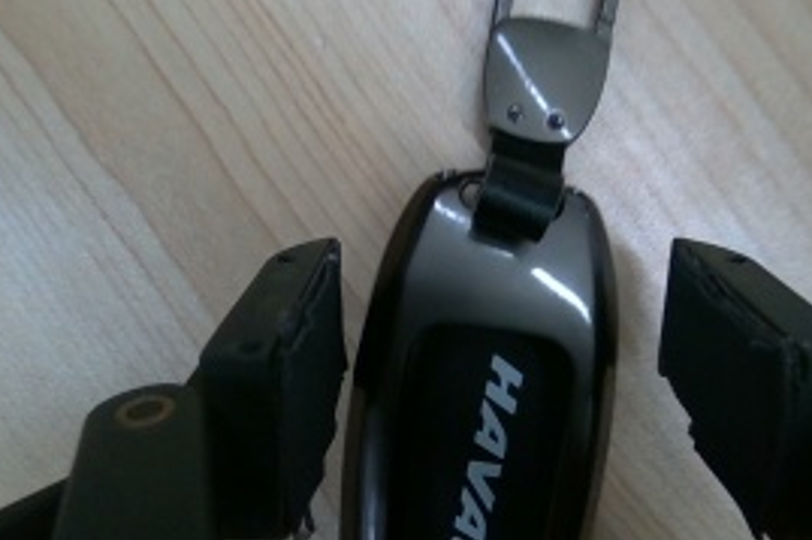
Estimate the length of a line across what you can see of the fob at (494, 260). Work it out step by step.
Physical span ≈ 3.0 cm
Endpoints: (389, 252), (611, 270)
Apparent span = √((611 − 389)² + (270 − 252)²) = 223 px
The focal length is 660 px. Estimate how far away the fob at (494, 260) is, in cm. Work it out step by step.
Depth = focal length × physical span / apparent span = 660 × 3.0 / 223 = 8.9 cm
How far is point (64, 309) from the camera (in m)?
0.120
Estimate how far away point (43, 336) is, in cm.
12.0
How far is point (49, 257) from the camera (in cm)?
12.0
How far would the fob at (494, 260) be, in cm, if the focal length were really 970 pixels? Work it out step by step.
Depth = focal length × physical span / apparent span = 970 × 3.0 / 223 = 13.0 cm
